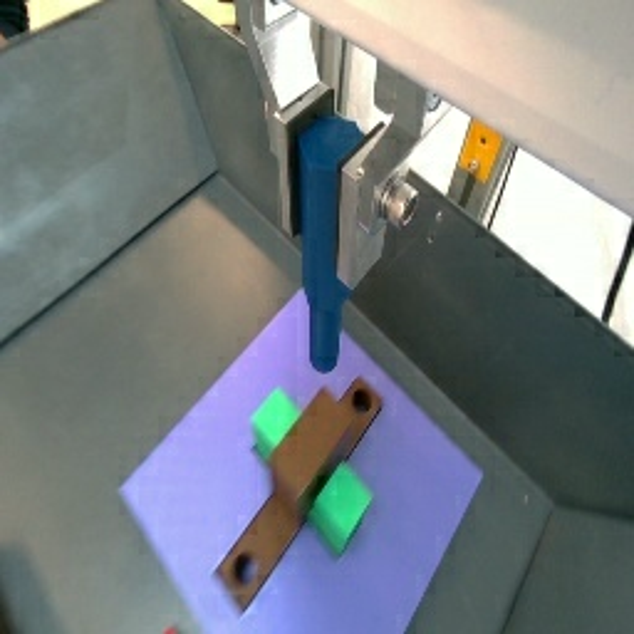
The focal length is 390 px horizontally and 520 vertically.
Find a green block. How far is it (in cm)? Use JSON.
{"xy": [338, 511], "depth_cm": 28.0}
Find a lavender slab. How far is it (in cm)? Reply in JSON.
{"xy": [199, 489], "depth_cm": 33.7}
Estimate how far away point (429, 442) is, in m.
0.36
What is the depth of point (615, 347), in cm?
30.9
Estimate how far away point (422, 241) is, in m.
0.40
